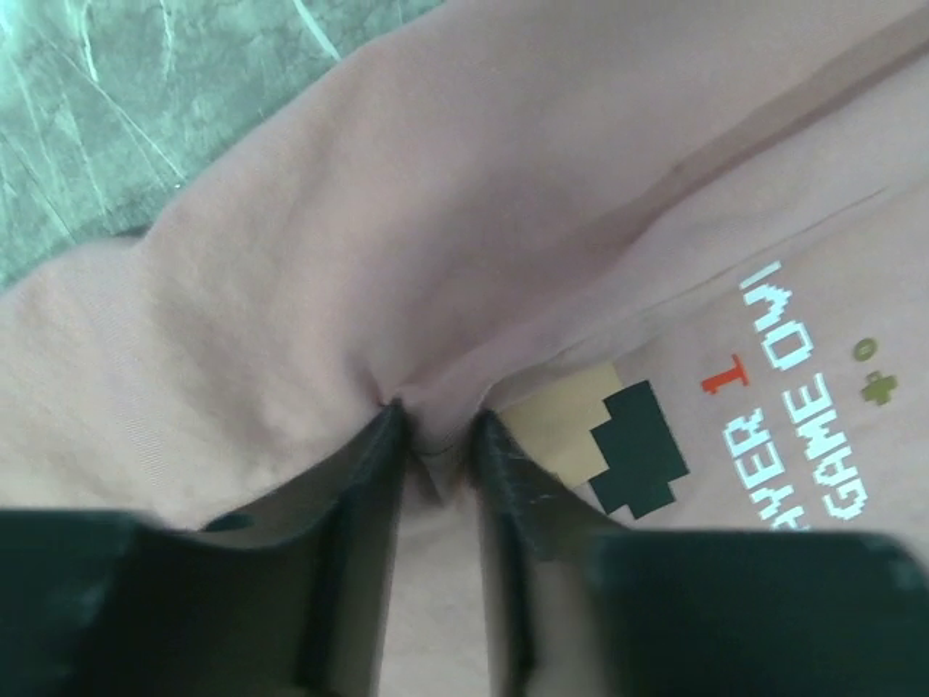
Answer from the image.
Going 0.012 m along the direction the fingers point: short of the cloth seen at 462,225 still? Answer yes or no.
yes
Relative to the gripper, how far over to the left or right is the cloth seen at 462,225?
right by 0.005 m
